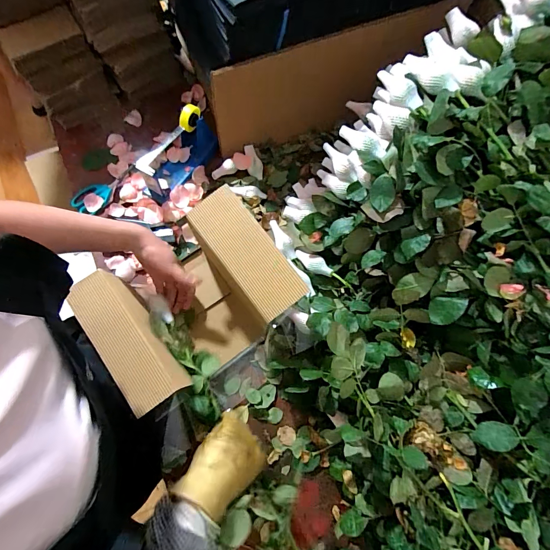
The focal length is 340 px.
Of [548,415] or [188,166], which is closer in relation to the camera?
[548,415]

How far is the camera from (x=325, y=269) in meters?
0.619

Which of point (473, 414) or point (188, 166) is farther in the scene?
point (188, 166)

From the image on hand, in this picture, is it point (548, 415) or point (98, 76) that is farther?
point (98, 76)

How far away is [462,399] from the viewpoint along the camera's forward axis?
517mm

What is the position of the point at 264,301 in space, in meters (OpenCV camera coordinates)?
(-0.017, 0.039, 0.494)

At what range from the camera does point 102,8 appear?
600 millimetres

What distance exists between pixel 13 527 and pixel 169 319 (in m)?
0.428

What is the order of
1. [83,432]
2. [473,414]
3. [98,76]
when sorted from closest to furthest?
[83,432]
[473,414]
[98,76]

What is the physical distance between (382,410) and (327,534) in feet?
0.842

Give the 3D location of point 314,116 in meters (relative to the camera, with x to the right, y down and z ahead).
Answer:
(0.085, -0.351, 0.757)

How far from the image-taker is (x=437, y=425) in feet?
1.654

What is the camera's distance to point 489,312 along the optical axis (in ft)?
1.605

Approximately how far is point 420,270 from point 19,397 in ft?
1.599

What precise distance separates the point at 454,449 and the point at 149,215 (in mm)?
679

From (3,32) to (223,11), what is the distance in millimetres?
441

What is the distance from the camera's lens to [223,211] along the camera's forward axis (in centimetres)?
51.9

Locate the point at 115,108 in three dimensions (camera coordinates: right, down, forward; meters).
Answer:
(-0.375, -0.389, 0.766)

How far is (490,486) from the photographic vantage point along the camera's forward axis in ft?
1.639

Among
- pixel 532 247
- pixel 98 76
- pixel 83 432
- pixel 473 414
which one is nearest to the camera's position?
pixel 83 432

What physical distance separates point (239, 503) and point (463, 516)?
296 mm

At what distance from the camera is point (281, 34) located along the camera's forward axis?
0.579 metres

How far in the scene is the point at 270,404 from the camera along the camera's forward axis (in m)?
0.621
